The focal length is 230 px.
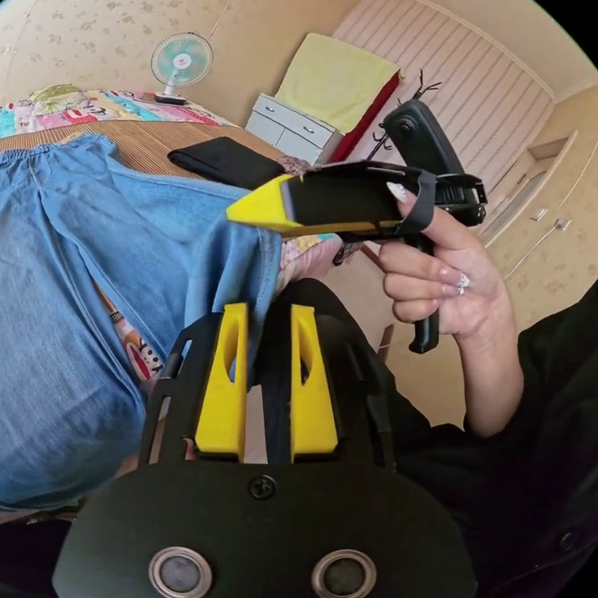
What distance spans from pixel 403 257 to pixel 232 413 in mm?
136

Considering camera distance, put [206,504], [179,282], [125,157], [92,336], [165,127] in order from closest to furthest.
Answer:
1. [206,504]
2. [92,336]
3. [179,282]
4. [125,157]
5. [165,127]

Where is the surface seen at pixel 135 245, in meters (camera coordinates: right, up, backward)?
(-0.235, 0.082, -0.272)

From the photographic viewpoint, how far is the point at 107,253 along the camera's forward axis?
0.237m

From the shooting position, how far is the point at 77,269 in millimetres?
199

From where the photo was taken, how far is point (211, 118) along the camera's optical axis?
100.7 centimetres

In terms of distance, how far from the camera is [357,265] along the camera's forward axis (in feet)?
6.966

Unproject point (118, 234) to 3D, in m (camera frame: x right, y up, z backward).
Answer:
(-0.267, 0.102, -0.264)

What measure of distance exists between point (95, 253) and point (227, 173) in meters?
0.426

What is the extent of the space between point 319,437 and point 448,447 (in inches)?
9.82

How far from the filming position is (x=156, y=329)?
0.237 meters

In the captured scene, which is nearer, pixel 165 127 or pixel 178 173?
pixel 178 173

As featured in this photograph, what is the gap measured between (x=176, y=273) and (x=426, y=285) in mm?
299

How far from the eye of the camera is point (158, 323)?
24.2cm

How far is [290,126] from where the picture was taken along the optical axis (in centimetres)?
173.5

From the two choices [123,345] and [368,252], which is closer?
[123,345]

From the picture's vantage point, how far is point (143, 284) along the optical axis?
250 mm

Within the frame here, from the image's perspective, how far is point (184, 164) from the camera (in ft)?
1.629

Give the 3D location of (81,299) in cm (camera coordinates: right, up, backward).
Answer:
(-24.3, 0.3, -18.1)

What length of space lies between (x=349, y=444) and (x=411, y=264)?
0.392 feet

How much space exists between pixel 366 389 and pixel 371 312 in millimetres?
1789

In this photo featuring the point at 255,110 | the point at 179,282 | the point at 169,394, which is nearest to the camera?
the point at 169,394

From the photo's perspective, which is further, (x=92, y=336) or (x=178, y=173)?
(x=178, y=173)
